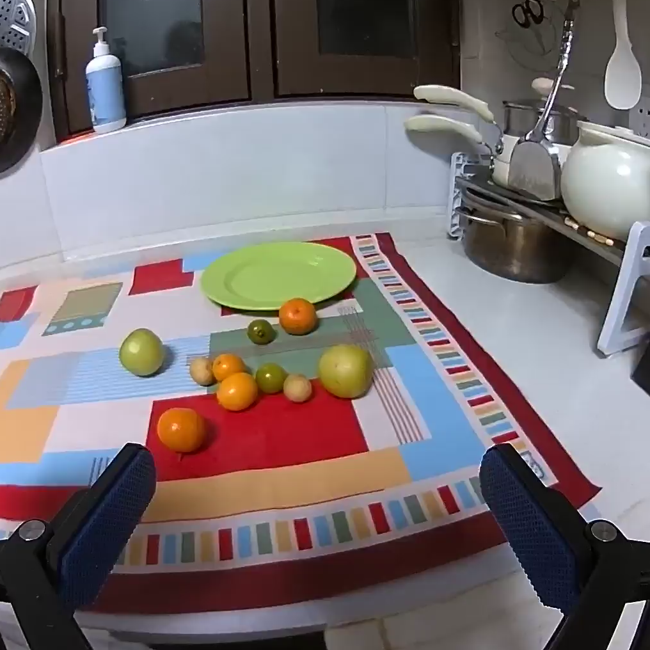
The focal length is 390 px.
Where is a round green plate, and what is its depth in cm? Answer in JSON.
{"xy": [277, 275], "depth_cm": 57.8}
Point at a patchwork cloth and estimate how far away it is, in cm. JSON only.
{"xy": [248, 483], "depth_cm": 28.1}
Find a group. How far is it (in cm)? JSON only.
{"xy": [142, 351], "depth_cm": 37.2}
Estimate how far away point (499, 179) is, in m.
0.535
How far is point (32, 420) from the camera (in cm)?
32.9
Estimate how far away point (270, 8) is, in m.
0.509
